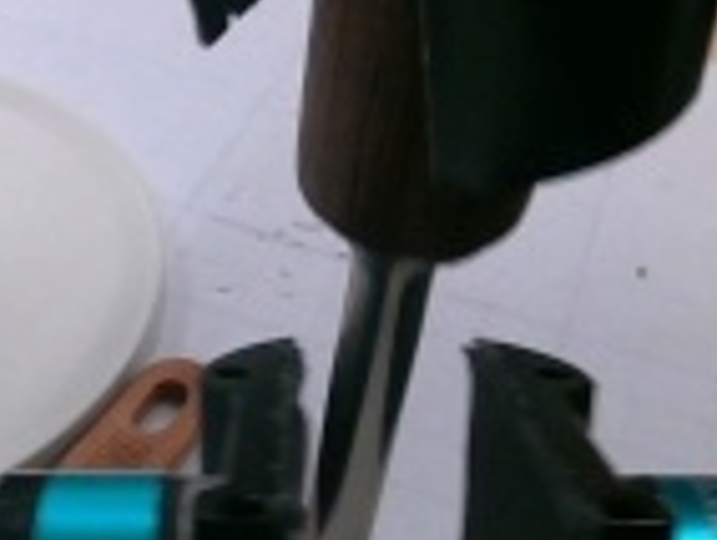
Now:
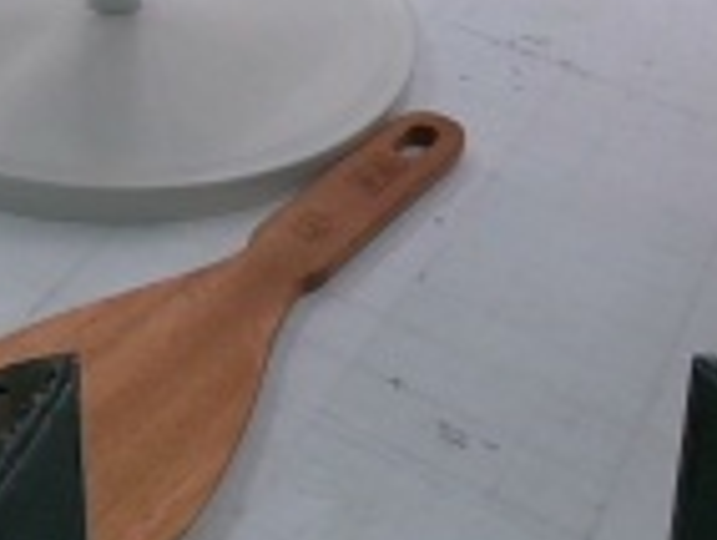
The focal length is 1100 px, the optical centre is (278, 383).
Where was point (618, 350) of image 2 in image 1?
out of view
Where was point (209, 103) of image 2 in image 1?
out of view
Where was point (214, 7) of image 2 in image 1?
out of view
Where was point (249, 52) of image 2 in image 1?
out of view
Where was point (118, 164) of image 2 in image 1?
out of view
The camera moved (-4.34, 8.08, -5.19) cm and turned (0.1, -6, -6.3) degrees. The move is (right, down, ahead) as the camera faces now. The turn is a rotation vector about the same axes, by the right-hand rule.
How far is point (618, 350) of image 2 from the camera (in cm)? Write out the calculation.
Same point in image 1: out of view, so can't triangulate
Depth by eye ≈ 30.2 cm
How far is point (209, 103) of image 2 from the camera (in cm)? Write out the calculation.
Same point in image 1: out of view, so can't triangulate
Depth by eye ≈ 34.2 cm
